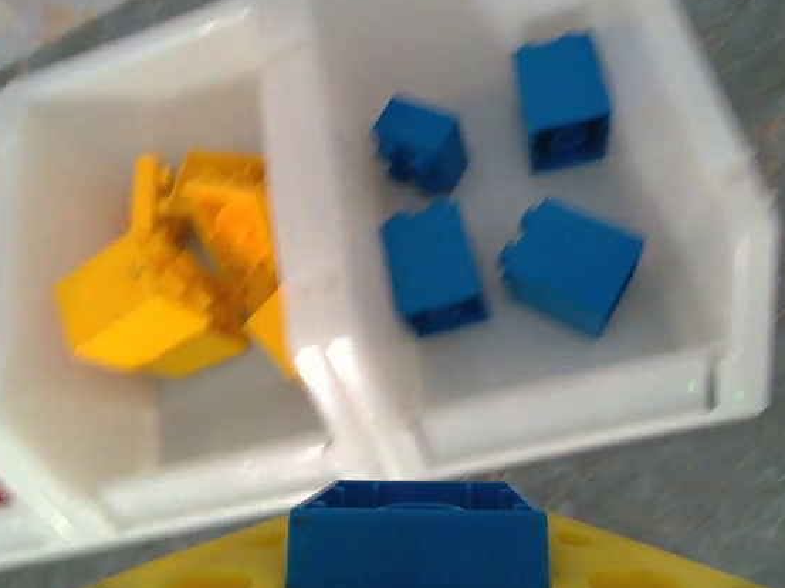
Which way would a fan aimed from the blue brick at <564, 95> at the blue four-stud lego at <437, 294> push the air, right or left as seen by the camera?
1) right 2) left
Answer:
2
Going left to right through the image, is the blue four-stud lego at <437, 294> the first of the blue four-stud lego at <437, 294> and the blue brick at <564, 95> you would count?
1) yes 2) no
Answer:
1
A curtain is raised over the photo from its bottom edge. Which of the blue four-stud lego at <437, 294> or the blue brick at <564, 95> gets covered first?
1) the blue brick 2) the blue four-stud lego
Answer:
2
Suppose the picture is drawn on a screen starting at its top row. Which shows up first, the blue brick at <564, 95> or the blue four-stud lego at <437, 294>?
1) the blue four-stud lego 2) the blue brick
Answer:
2
